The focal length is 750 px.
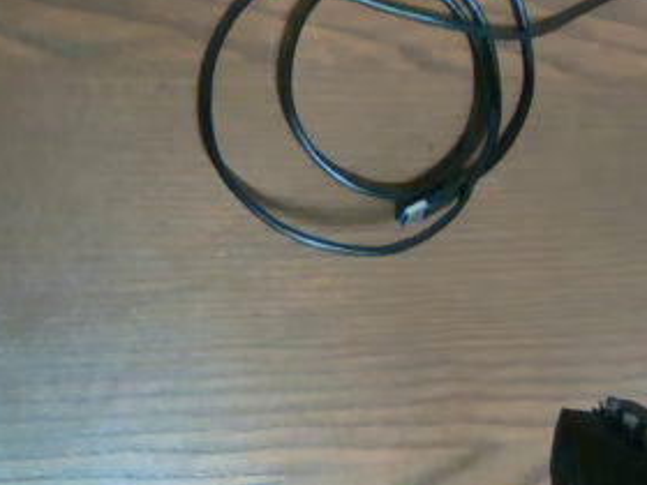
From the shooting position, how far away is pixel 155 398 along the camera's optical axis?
0.31 meters

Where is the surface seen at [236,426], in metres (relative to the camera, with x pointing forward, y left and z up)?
(0.322, 0.038, -0.077)

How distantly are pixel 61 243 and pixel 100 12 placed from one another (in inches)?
3.79

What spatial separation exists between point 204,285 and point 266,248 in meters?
0.03

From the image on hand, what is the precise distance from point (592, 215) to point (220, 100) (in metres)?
0.21

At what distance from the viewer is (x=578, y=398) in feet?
1.34

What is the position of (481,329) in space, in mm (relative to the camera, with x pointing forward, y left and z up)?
(381, -74, -41)

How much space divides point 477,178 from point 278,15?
4.86 inches

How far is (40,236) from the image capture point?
0.28 meters

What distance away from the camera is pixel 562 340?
404mm

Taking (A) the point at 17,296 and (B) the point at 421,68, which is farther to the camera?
(B) the point at 421,68

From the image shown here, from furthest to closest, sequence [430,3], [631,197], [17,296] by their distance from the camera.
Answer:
1. [631,197]
2. [430,3]
3. [17,296]

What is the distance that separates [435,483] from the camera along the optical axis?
368mm

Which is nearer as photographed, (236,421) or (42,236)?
(42,236)

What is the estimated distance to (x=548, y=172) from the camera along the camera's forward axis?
40.1cm

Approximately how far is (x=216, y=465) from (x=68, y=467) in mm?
61

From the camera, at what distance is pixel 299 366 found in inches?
13.21

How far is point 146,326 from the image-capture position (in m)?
0.30

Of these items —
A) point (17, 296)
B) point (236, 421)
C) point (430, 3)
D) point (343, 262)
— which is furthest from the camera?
point (430, 3)

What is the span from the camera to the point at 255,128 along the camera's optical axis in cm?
32.6

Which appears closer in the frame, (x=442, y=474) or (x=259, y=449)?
(x=259, y=449)

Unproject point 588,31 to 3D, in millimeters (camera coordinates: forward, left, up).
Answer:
(415, -139, 114)

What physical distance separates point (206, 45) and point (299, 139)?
0.06 meters
